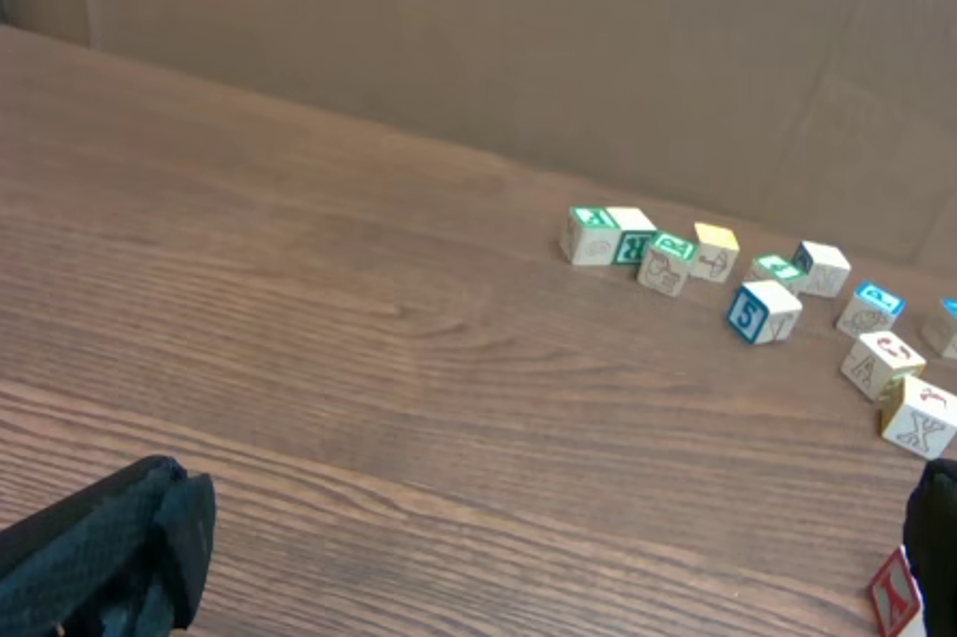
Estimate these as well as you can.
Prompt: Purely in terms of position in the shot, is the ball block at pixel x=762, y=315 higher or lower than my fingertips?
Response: Higher.

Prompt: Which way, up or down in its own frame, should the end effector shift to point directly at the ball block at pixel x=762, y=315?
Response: Down.

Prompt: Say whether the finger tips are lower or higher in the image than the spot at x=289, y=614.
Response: Higher.

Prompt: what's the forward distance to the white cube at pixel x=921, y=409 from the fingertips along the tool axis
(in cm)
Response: Approx. 23.7 cm.

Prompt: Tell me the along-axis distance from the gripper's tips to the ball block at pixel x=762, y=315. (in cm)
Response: Approx. 31.2 cm.

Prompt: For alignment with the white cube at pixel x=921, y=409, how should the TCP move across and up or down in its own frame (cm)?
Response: 21.6 cm to the right / 17.5 cm down.

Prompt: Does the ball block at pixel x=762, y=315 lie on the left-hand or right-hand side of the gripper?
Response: Right.

